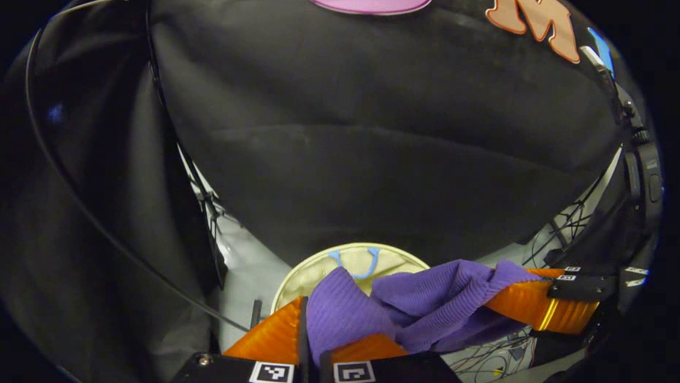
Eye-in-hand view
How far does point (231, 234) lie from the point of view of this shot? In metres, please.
Depth: 0.835 m.
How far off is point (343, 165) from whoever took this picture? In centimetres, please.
Roughly 53.7 cm.
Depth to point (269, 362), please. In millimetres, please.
70 mm or so.
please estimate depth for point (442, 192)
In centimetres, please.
Approximately 55.8 cm.
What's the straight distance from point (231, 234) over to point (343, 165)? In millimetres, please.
They're about 585 mm apart.
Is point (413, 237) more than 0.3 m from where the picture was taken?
Yes.
